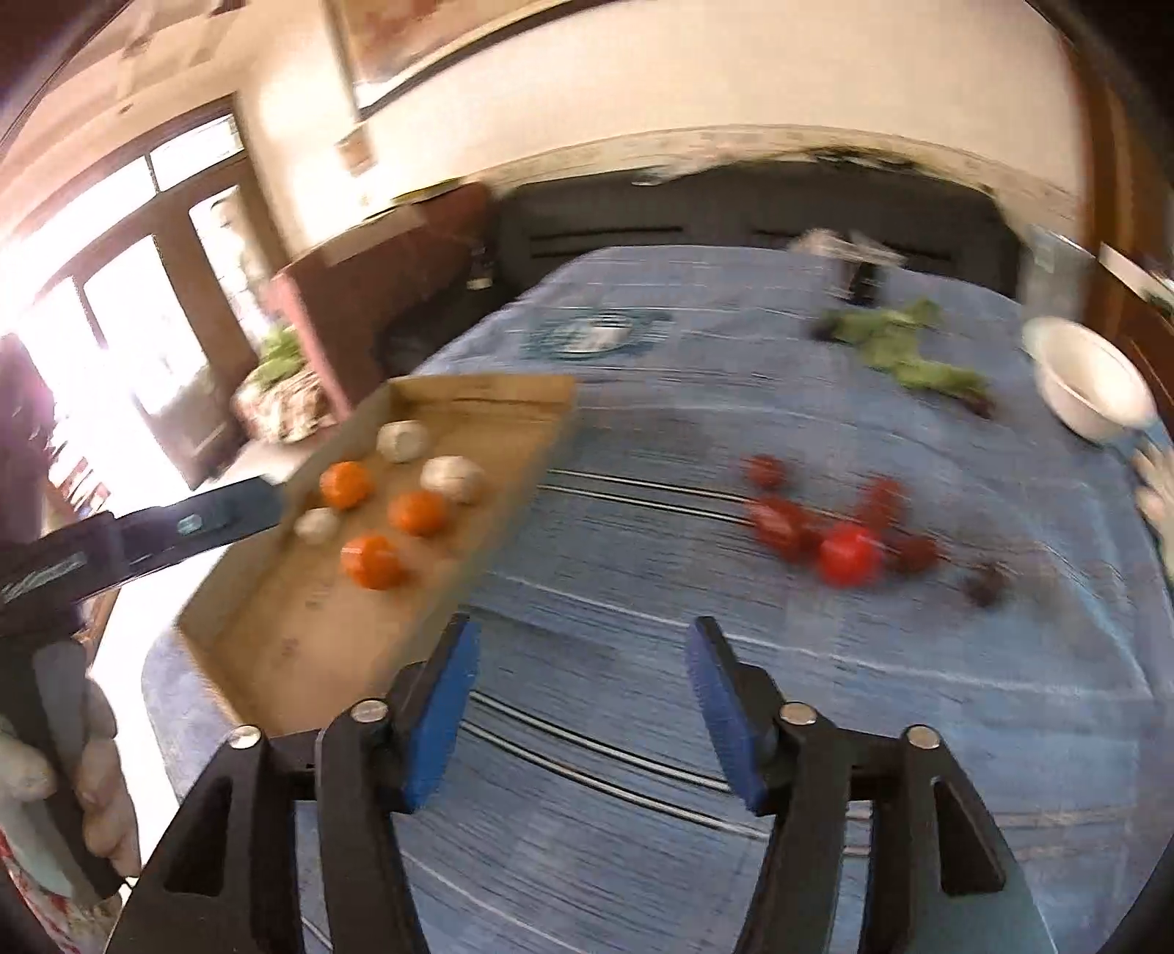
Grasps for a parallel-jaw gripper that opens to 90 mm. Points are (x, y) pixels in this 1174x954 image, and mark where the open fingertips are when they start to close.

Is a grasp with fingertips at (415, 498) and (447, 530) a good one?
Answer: Yes

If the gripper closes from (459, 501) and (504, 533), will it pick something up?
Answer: No

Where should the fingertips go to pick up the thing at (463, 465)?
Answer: [[419, 478], [497, 495]]

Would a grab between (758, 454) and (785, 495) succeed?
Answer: Yes

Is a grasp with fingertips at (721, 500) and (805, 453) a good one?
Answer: No

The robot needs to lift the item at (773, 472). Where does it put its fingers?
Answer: [[712, 473], [824, 478]]

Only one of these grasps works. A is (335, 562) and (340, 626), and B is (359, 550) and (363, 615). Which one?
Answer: B

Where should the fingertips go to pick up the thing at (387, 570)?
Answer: [[335, 590], [427, 547]]

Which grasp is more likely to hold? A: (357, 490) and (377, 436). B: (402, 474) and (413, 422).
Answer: B

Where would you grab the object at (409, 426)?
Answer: [[366, 459], [446, 429]]

